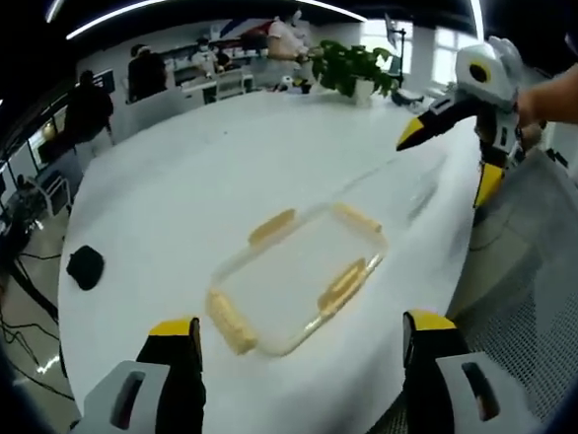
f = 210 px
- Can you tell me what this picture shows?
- A wide-angle view of a white table holding a clear rectangular container with tan pieces around its edge, with yellow-tipped grippers nearby and people and a potted plant in the background.
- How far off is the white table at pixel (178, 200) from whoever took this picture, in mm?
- It's 316 millimeters away.
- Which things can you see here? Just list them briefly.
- White table, clear container with tan pieces, potted plant, black item, grippers, people
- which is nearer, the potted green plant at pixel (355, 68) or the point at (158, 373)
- The point at (158, 373) sits closer.
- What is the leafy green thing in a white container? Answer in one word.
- Plant
